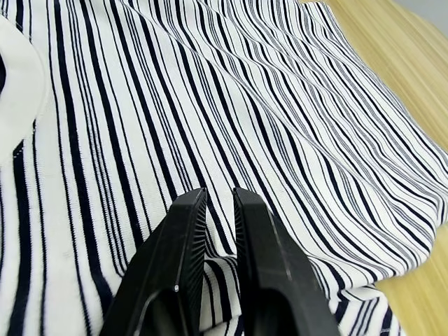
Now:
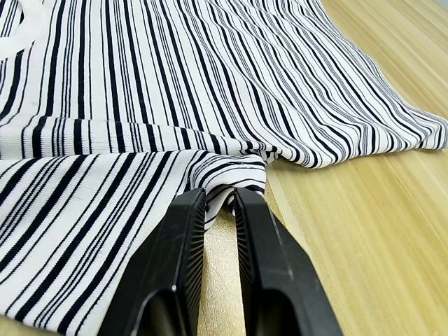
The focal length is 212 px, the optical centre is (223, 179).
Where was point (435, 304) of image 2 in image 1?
out of view
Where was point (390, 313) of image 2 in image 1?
out of view
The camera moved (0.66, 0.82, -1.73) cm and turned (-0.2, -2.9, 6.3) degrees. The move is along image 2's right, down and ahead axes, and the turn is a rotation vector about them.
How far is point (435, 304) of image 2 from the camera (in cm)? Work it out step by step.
Same point in image 1: out of view, so can't triangulate
Depth ≈ 12.6 cm
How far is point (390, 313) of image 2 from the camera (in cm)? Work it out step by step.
Same point in image 1: out of view, so can't triangulate
Depth ≈ 11.7 cm
